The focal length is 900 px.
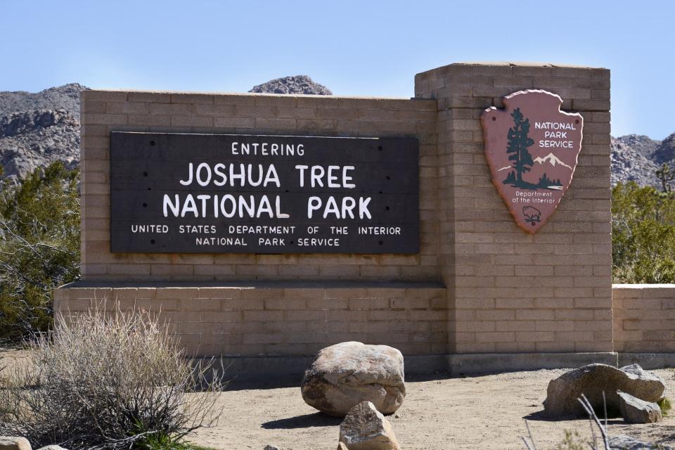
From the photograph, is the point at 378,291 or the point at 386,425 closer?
the point at 386,425

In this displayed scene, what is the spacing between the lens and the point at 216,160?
12617 millimetres

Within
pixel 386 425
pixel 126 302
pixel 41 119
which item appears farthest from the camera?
pixel 41 119

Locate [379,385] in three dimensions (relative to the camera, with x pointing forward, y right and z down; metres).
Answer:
(9.50, 0.44, 1.70)

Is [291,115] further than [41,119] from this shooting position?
No

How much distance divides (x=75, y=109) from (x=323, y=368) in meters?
43.8

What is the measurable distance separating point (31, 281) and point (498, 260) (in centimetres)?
955

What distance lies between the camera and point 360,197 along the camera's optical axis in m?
12.9

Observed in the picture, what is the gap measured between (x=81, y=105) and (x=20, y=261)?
6.15m

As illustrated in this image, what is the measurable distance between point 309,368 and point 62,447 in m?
2.99

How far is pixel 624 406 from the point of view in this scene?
29.5ft

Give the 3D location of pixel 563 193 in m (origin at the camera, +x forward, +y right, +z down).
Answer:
(13.02, 3.28, -0.45)

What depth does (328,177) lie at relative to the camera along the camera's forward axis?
42.2 ft

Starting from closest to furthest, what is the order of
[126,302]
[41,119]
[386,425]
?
[386,425] < [126,302] < [41,119]

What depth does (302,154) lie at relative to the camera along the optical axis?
12.8 m

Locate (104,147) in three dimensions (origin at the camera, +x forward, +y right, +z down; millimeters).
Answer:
(12453, -3232, -1077)

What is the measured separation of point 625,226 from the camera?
23219mm

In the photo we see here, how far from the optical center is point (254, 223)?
41.5 ft

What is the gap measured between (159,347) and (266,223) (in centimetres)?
475

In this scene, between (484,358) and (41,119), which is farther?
(41,119)

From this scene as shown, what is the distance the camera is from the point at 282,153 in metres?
12.8

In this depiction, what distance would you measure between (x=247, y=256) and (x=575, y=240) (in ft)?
15.6

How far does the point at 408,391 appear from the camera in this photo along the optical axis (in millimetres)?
11516
